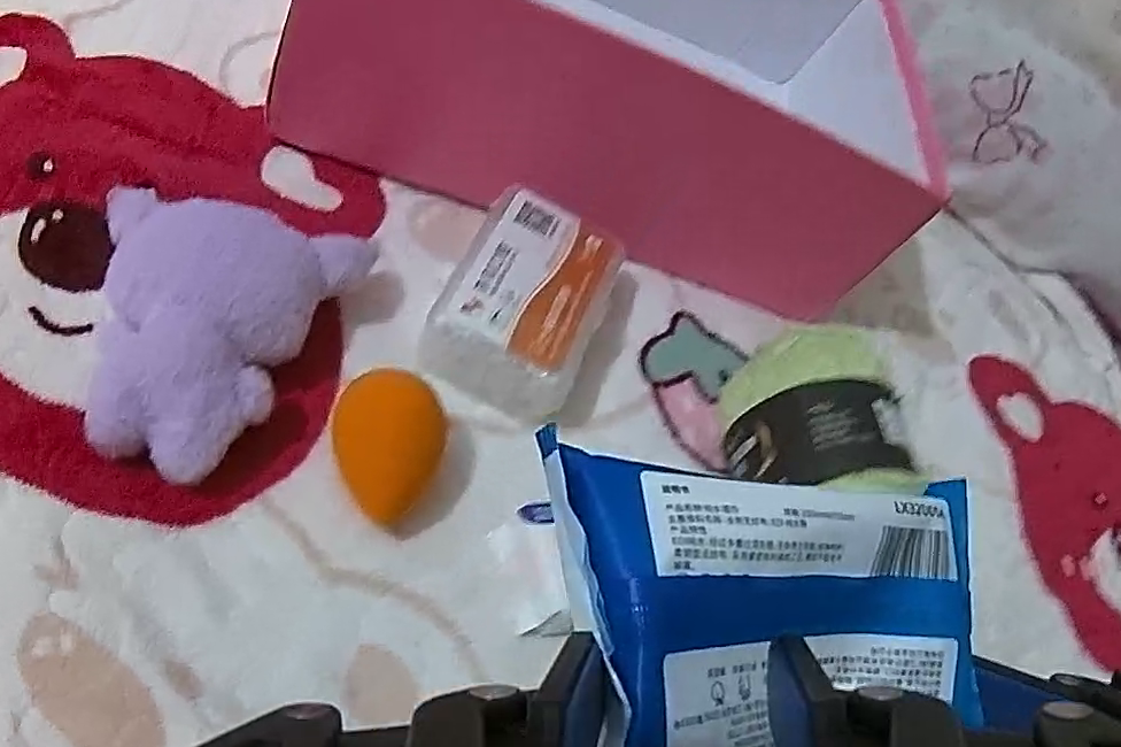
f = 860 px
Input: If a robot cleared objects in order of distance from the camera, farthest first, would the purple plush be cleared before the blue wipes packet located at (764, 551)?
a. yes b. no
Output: a
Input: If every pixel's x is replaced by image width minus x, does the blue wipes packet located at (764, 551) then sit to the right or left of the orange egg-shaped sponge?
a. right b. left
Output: b
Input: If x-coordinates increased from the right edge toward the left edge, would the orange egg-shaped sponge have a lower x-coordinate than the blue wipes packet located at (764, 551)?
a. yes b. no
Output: b
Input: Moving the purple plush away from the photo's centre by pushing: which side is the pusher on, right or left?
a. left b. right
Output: b
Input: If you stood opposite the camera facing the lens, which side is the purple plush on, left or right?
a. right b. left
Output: a
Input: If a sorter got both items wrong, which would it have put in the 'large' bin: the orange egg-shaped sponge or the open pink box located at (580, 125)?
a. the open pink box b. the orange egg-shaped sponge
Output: b
